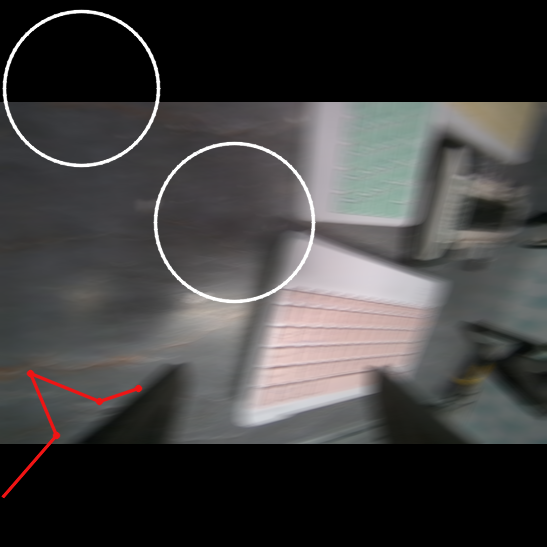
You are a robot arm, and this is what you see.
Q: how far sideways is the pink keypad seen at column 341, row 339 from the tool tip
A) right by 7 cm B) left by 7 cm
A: A) right by 7 cm
